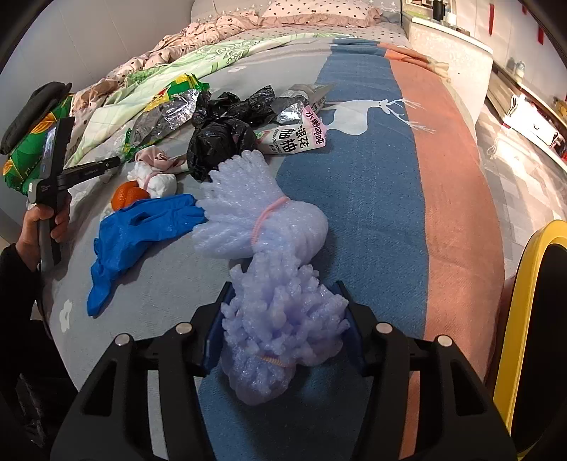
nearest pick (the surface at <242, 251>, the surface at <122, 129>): surface at <242, 251>
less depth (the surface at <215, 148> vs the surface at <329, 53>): surface at <215, 148>
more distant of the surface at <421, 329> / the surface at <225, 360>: surface at <421, 329>
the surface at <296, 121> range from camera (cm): 23
